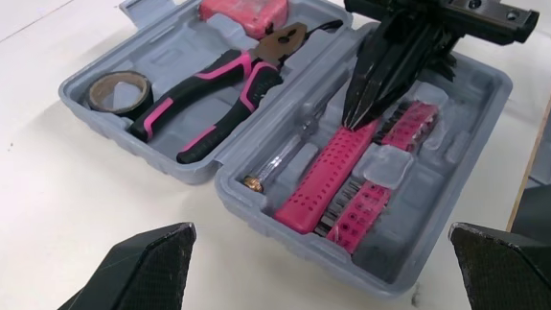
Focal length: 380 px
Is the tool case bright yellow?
No, it's grey.
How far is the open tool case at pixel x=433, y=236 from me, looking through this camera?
20.0 centimetres
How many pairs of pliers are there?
There is one pair of pliers.
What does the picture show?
A black robotic gripper reaches into an open tool case holding pliers, a roll of tape and other tools on a pale surface.
